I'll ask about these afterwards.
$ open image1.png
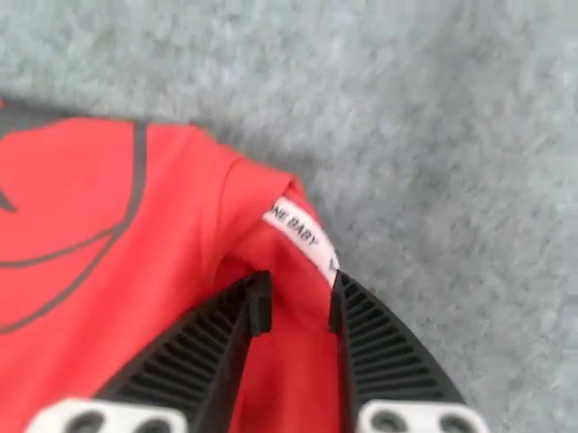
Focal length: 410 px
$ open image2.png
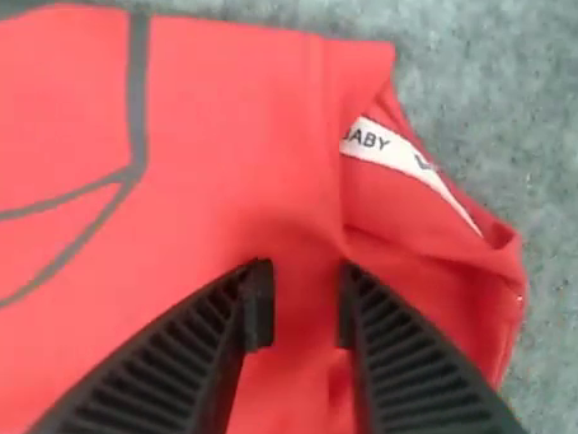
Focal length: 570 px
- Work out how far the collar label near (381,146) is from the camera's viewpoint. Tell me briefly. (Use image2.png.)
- Somewhere near 0.131 meters.
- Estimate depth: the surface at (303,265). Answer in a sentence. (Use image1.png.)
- It's 0.130 meters away.
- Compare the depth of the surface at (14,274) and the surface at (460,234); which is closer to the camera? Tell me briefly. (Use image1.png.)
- Going with the surface at (14,274).
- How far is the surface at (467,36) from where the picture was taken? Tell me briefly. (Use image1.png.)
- Roughly 0.153 meters.
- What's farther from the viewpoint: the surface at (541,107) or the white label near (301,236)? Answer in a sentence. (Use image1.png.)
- That would be the surface at (541,107).
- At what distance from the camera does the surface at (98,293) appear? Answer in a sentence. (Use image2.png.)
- It's roughly 0.134 meters from the lens.
